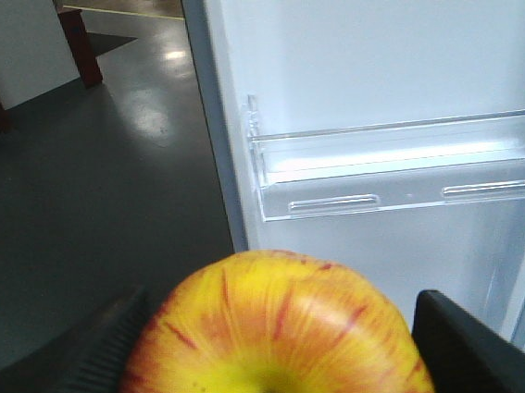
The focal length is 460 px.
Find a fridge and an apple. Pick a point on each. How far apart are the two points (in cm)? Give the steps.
Fridge: at (395, 138), depth ≈ 43.0 cm
Apple: at (274, 347), depth ≈ 8.6 cm
Difference in the image plane ≈ 13.8 cm
Depth difference = 43.0 − 8.6 = 34.4 cm
Distance = √(difference in the image plane² + depth difference²) = √(13.8² + 34.4²) = 37.1 cm
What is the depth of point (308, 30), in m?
0.387
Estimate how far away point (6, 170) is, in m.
2.679
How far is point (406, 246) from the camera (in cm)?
54.6
